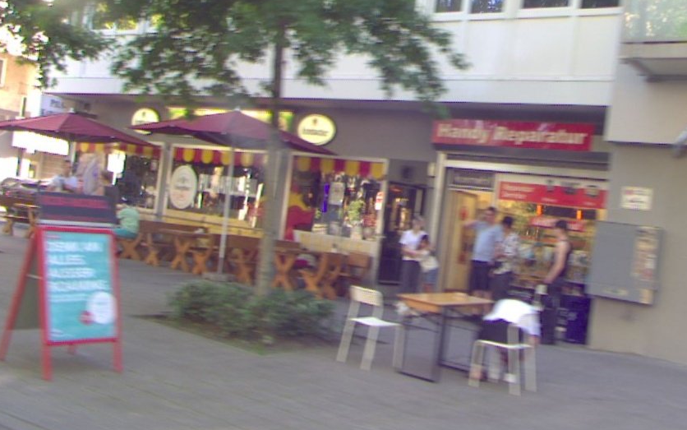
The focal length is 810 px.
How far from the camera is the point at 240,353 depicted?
27.4 feet

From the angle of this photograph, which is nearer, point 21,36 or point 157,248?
point 21,36

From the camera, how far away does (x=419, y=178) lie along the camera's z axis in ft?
48.7

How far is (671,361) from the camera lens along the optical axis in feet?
34.9

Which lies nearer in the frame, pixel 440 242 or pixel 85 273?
pixel 85 273

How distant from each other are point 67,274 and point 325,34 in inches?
134

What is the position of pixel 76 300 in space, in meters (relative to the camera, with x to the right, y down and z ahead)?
(-2.11, 0.66, 6.74)

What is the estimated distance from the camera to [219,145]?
17.0 m

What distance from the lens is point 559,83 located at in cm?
1209

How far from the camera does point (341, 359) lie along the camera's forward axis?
27.6 feet

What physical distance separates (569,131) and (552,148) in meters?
0.37

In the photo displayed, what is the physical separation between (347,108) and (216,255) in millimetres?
3826

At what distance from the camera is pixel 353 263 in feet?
50.7

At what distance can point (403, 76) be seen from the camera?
9011 millimetres

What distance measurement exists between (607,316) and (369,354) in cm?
414

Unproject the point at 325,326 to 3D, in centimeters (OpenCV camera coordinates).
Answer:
(-22, 143, 1083)

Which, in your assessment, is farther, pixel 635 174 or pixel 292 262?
pixel 292 262

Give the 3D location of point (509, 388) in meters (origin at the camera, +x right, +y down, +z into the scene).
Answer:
(1.69, 1.69, 8.06)

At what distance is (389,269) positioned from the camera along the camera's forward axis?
17.3 m

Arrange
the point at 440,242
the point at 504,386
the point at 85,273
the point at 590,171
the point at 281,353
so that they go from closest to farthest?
the point at 85,273, the point at 504,386, the point at 281,353, the point at 590,171, the point at 440,242

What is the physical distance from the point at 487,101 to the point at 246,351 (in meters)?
6.27

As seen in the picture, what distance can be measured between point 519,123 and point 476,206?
92.6 inches

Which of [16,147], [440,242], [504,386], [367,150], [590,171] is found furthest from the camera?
[16,147]
